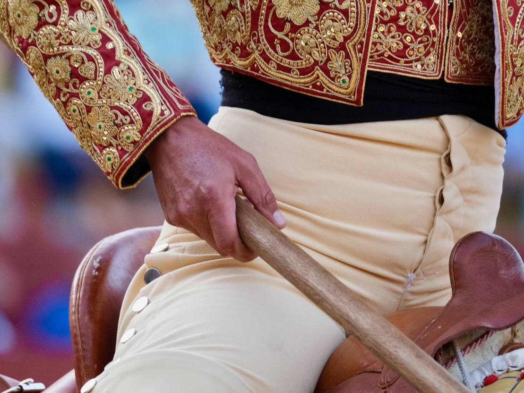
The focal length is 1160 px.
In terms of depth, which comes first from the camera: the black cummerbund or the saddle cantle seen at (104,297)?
The black cummerbund
